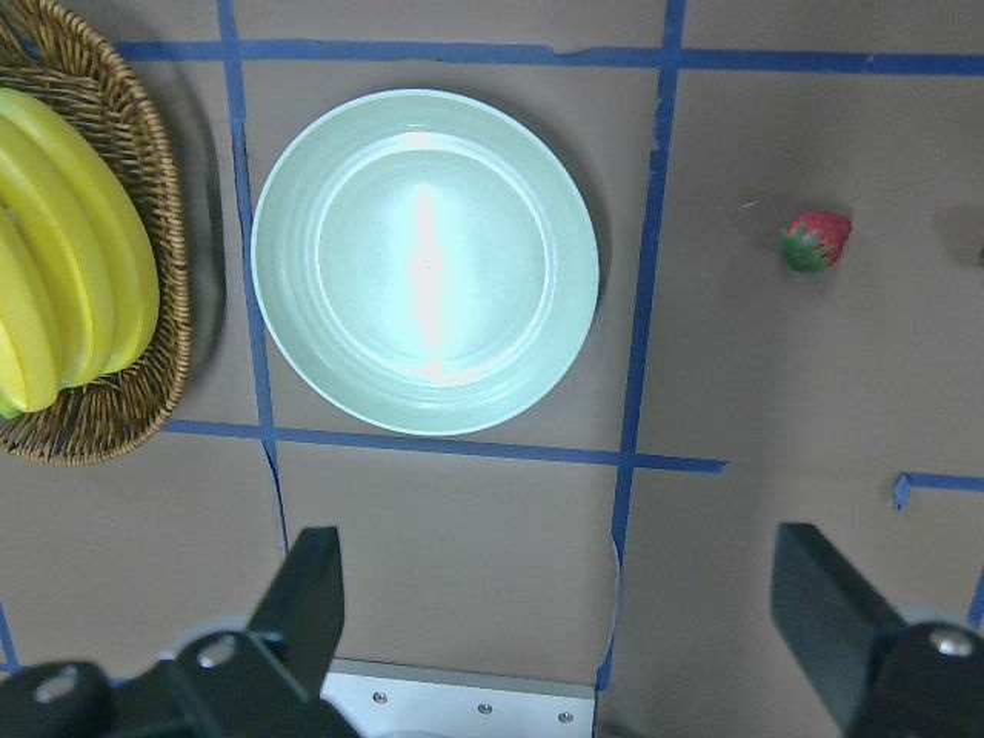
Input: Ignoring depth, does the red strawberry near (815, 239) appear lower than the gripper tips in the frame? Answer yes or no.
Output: No.
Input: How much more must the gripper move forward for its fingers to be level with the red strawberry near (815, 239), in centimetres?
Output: Roughly 23.1 centimetres.
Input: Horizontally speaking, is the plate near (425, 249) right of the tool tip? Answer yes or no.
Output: no
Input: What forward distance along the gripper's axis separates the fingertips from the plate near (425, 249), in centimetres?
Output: Around 27.2 centimetres to go.
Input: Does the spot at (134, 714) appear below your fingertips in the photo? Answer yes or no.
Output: Yes.
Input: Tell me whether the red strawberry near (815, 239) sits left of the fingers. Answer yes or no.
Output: no
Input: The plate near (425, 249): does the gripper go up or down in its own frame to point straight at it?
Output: Move the gripper up.
